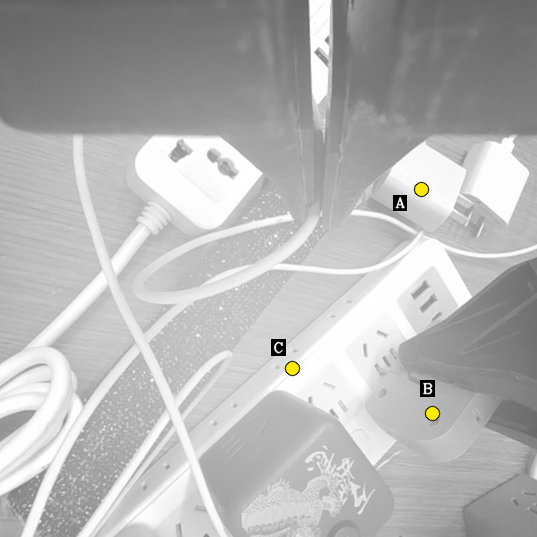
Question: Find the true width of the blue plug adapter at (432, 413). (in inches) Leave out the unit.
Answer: 1.3

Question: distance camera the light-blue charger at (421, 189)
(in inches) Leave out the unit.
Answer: 10.8

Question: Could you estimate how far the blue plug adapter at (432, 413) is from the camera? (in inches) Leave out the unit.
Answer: 8.4

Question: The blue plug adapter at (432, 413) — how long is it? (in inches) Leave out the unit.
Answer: 2.1

